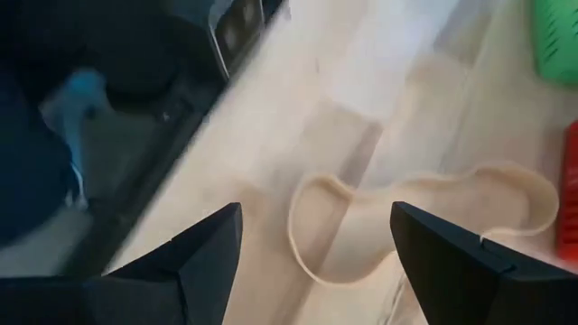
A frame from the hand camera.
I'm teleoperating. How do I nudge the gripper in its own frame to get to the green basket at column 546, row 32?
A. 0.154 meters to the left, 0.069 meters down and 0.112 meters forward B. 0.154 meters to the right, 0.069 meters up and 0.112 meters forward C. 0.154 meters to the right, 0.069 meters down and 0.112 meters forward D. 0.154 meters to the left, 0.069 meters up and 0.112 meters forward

B

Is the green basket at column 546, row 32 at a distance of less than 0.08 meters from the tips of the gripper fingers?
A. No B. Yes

A

